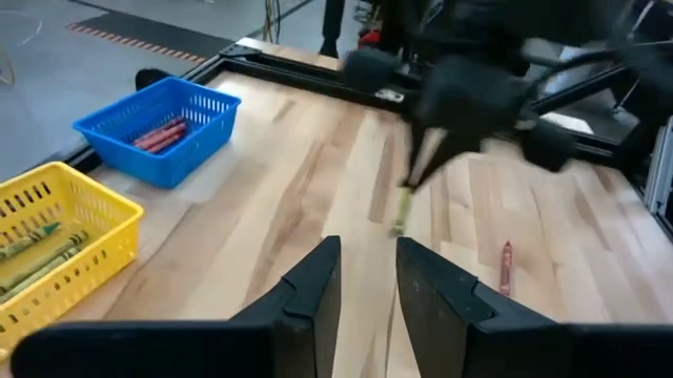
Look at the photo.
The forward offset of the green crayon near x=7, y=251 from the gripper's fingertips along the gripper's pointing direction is 15.3 cm.
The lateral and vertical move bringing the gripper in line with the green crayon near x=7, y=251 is 29.0 cm left and 8.9 cm down.
